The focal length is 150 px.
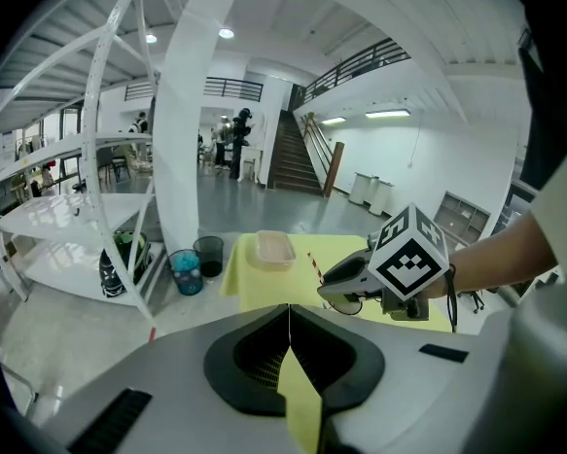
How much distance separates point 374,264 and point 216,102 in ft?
23.752

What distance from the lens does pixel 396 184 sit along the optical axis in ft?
8.891

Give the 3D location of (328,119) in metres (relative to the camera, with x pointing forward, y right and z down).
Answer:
(4.147, 1.459, -3.611)

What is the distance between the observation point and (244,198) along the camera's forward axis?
2.201m

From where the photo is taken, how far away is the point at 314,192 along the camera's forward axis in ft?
11.125

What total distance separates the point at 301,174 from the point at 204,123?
4.767 metres

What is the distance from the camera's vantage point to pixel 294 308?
0.098 metres

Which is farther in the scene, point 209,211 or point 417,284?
point 209,211

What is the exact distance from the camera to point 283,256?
451mm

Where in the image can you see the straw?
[315,266]

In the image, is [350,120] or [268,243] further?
[350,120]

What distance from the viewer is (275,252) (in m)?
0.456

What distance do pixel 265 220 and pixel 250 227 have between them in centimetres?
25.9

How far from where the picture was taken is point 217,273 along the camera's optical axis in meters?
1.151

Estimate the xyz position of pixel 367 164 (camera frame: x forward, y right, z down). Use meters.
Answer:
(3.414, 2.205, -1.672)

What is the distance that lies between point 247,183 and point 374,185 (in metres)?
2.985

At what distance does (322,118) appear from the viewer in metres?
4.375

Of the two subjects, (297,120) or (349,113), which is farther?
(297,120)
